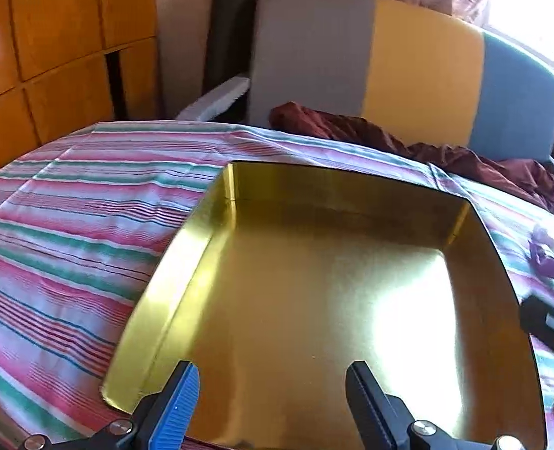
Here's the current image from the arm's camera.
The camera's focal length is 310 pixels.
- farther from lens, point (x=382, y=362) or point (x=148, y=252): point (x=148, y=252)
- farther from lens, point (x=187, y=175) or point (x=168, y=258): point (x=187, y=175)
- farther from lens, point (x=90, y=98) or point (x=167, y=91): point (x=167, y=91)
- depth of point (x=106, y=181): 41.2 cm
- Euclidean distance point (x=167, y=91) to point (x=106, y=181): 109.2 cm
